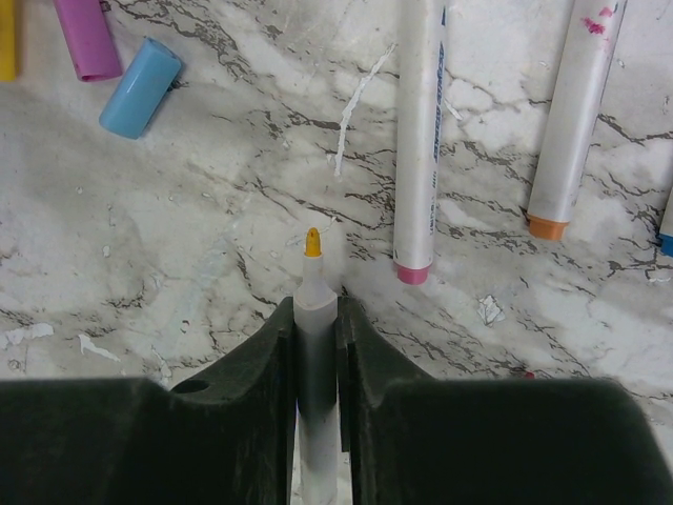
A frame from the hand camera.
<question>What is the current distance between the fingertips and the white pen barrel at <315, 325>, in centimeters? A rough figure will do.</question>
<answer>4 centimeters</answer>
